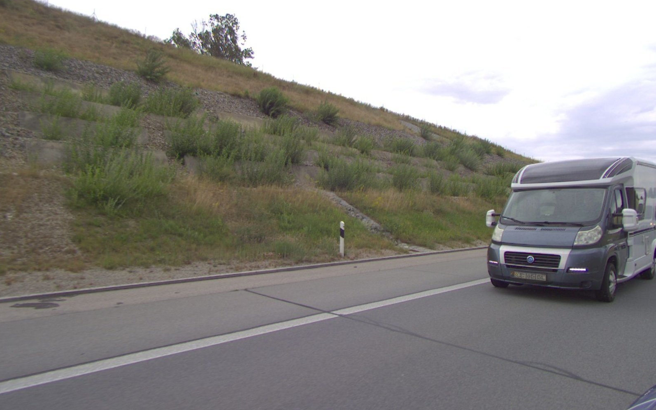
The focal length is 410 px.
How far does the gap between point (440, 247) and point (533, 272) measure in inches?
340

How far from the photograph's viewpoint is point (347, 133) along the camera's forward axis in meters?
34.5

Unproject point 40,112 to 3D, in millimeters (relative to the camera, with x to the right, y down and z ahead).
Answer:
(-11851, -3651, 16305)

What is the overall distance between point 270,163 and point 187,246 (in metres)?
9.41

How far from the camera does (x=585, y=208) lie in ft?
28.5

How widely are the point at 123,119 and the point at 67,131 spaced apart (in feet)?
8.84

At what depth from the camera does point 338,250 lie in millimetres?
12546

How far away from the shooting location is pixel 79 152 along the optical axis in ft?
49.4

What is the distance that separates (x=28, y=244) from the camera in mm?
8785

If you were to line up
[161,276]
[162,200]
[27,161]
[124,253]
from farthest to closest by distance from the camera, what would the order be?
[27,161], [162,200], [124,253], [161,276]

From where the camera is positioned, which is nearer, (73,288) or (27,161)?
(73,288)

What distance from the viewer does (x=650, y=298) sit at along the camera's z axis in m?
7.47

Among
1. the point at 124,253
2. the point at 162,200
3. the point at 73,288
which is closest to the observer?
the point at 73,288

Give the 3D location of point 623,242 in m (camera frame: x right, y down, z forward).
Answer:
(5.24, 0.65, 7.52)

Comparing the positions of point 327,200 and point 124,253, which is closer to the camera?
point 124,253

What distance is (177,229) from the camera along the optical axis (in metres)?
11.6

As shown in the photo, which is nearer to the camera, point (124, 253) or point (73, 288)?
point (73, 288)

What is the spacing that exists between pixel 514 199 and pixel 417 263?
4.02m

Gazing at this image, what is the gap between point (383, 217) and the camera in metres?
18.2

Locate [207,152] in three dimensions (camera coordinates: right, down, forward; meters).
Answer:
(-5.71, -2.40, 19.08)

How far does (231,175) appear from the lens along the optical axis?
59.3 ft

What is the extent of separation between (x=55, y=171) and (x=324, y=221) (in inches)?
353

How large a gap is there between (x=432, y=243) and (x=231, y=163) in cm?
994
